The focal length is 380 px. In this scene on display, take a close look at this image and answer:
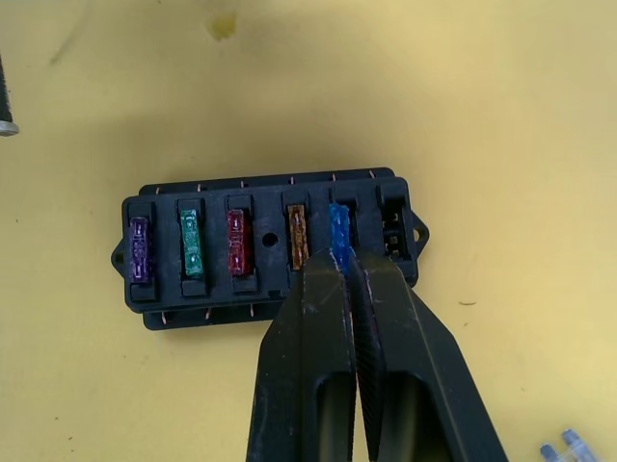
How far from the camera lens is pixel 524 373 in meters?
0.140

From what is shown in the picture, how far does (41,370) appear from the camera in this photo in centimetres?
13.2

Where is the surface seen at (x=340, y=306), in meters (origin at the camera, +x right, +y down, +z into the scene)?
(0.006, 0.015, 0.070)

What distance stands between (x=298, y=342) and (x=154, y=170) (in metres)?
0.108

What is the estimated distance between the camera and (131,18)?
0.507ft

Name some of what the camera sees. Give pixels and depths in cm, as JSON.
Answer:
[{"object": "black rectangular fuse box", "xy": [270, 245], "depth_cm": 12.1}, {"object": "small blue translucent fuse", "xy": [338, 229], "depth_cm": 10.8}]

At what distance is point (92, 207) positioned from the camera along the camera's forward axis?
0.141 meters

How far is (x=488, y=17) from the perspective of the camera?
0.534ft

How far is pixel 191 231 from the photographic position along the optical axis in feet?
0.378

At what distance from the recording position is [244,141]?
0.150 metres

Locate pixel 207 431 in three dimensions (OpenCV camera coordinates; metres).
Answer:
(-0.035, 0.072, 0.131)

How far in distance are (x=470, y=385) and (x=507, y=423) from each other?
0.102 m

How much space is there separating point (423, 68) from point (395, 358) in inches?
5.32

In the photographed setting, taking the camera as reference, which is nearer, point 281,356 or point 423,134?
point 281,356

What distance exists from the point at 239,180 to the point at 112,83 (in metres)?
0.067

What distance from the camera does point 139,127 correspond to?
0.148 meters

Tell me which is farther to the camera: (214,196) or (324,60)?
(324,60)

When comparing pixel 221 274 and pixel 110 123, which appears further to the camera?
pixel 110 123
